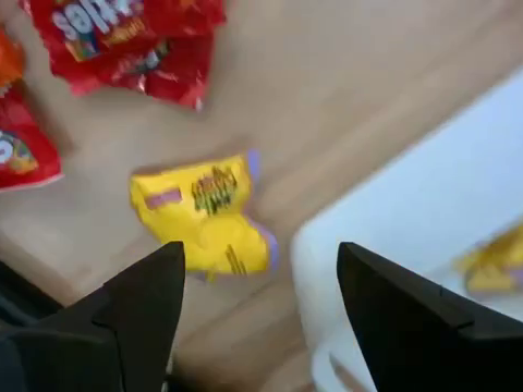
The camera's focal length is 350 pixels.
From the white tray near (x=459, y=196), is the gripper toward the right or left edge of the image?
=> left
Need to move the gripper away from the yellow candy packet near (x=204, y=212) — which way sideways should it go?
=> right
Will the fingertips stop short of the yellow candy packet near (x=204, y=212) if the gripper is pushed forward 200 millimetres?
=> no
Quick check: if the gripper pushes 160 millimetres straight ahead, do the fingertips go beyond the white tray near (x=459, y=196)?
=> yes
